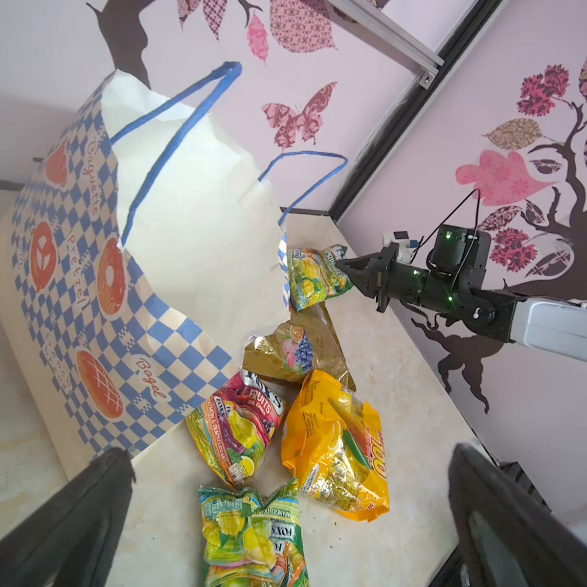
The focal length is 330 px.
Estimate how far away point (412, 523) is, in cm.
50.1
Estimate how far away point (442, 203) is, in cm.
79.0
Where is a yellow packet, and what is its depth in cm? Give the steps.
Pixel: (331, 433)
Edges: (287, 418), (385, 472)
Apparent span = √((385 − 287)² + (472 − 418)²) = 112 px
Physical span ≈ 14.8 cm
Distance from the camera = focal length × physical span ÷ apparent span = 330 × 14.8 ÷ 112 = 43.6 cm
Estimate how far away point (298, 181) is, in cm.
87.3
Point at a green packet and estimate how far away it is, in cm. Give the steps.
Pixel: (253, 555)
Edges: (205, 537), (301, 532)
Apparent span = √((301 − 205)² + (537 − 532)²) = 96 px
Physical span ≈ 10.2 cm
Distance from the camera = focal length × physical span ÷ apparent span = 330 × 10.2 ÷ 96 = 35.1 cm
